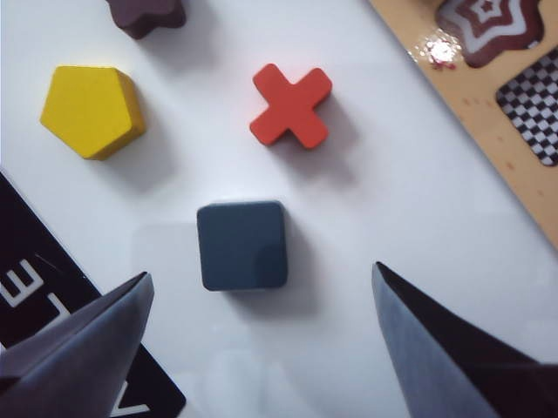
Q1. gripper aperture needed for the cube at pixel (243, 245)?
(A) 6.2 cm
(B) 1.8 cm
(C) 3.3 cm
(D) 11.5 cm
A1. (C)

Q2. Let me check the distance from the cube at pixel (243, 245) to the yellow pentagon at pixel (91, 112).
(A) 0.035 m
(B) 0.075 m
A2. (B)

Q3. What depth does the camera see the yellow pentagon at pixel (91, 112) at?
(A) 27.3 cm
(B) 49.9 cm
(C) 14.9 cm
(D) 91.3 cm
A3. (C)

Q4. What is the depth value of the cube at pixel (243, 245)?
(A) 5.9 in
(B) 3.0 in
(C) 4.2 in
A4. (A)

